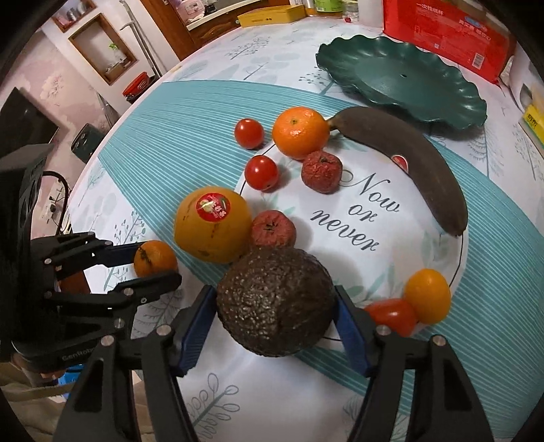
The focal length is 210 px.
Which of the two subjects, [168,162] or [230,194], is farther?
[168,162]

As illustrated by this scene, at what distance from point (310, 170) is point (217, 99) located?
0.658 feet

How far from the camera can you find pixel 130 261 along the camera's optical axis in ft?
0.500

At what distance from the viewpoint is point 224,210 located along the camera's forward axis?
119 millimetres

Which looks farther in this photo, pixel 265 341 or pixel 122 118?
pixel 122 118

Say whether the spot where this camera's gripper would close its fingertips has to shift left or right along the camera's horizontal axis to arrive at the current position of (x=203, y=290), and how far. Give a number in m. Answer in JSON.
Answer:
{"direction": "left", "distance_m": 0.038}

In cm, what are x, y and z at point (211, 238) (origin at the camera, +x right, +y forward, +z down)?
(-3.5, 11.6, 0.3)

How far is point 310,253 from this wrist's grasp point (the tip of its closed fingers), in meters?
0.038

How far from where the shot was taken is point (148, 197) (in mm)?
207

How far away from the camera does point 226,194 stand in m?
0.126

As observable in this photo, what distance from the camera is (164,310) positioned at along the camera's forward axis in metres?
0.158

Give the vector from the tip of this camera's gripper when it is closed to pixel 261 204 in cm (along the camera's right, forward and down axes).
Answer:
(-1.1, 3.7, -6.0)

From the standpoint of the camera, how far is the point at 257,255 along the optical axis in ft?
0.325

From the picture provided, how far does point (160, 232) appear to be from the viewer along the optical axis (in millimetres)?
185

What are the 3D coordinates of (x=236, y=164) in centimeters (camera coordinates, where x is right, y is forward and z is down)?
(-3.5, 18.7, -6.5)

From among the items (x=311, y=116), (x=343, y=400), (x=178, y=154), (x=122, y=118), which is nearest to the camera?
(x=343, y=400)

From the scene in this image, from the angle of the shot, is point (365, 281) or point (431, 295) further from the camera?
point (365, 281)

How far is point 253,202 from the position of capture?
168 millimetres

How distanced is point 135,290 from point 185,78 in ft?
1.371

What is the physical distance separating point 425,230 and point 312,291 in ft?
0.362

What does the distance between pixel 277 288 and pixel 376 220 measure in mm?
98

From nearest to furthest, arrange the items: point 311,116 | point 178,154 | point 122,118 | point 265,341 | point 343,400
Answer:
point 265,341 < point 343,400 < point 311,116 < point 178,154 < point 122,118

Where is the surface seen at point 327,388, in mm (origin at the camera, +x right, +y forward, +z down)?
(37, 110, 106)

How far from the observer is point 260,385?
12.1 centimetres

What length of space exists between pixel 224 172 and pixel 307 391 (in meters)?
0.196

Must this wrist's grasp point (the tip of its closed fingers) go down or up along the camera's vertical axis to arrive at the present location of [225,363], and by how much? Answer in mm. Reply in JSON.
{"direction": "down", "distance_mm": 61}

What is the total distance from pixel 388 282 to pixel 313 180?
0.089 metres
